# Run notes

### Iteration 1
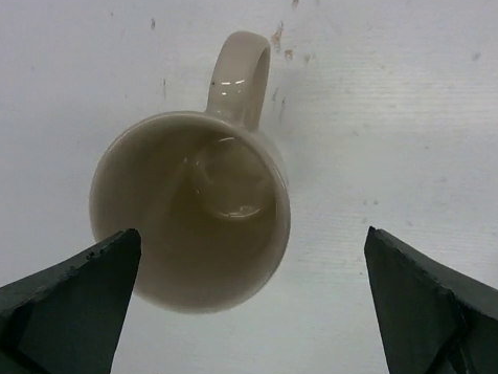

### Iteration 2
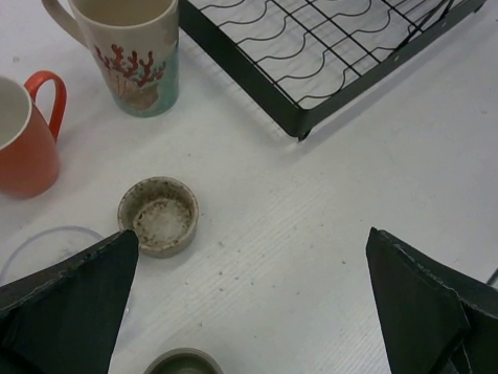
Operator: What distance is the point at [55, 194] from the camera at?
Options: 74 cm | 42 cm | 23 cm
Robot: 42 cm
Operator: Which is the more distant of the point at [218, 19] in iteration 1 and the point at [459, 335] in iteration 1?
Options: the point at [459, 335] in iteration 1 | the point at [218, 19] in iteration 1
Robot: the point at [218, 19] in iteration 1
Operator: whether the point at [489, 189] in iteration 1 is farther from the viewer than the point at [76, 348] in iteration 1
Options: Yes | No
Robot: Yes
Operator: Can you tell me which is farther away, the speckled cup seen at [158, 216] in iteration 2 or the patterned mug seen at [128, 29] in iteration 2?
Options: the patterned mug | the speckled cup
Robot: the speckled cup
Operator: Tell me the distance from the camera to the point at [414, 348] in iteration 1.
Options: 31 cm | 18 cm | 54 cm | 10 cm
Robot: 10 cm
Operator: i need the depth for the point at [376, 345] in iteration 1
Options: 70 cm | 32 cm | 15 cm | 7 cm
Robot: 32 cm
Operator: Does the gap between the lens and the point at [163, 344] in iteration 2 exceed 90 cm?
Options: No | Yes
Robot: No
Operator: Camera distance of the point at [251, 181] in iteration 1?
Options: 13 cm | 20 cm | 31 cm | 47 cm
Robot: 31 cm
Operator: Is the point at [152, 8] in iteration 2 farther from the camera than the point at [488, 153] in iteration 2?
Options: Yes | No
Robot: No
